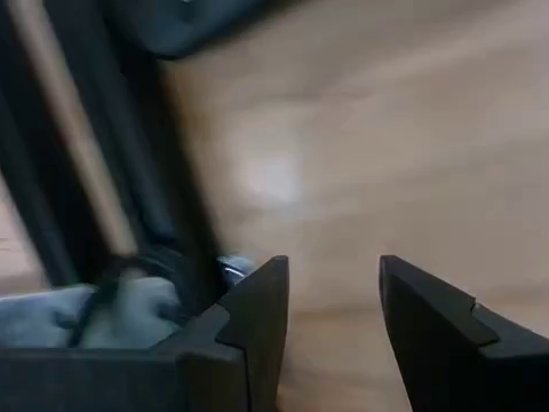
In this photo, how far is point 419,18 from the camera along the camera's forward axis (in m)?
0.09

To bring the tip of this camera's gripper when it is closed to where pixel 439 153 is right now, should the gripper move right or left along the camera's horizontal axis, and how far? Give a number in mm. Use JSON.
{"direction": "right", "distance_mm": 27}

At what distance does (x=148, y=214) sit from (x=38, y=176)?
50 millimetres

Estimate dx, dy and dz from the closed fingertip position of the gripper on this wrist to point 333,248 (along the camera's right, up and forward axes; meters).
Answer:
(0.001, 0.006, 0.016)

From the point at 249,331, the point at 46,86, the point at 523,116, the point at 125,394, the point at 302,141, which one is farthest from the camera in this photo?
the point at 46,86

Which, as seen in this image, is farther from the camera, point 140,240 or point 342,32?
point 140,240

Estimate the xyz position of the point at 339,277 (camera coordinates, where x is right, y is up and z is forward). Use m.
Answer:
(0.022, -0.025, 0.126)

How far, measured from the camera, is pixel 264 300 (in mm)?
76

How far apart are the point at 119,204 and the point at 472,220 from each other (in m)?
0.12

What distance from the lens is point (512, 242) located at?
9.9 cm

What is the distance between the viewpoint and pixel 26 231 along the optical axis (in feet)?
0.52

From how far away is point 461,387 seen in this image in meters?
0.06

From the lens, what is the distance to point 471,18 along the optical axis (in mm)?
89

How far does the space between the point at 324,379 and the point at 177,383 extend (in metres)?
0.12

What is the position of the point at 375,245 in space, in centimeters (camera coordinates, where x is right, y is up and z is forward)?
(3.3, -1.3, 11.7)

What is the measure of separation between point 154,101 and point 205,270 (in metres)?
0.06

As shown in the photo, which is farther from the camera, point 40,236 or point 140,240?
point 40,236

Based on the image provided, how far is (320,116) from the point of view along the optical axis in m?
0.11

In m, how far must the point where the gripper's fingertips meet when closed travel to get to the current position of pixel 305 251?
0.02

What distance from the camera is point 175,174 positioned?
13.3 centimetres

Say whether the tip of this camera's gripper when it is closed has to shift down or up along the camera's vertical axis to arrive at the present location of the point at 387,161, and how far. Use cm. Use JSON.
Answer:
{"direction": "up", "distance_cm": 3.3}

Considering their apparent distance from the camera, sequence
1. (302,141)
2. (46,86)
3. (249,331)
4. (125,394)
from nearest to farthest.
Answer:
(125,394) → (249,331) → (302,141) → (46,86)

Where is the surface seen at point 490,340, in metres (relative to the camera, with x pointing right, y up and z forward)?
(0.035, -0.022, 0.057)

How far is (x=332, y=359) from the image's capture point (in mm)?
137

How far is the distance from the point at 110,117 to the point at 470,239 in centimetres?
12.1

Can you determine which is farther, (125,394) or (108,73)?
(108,73)

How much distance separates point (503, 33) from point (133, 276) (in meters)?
0.14
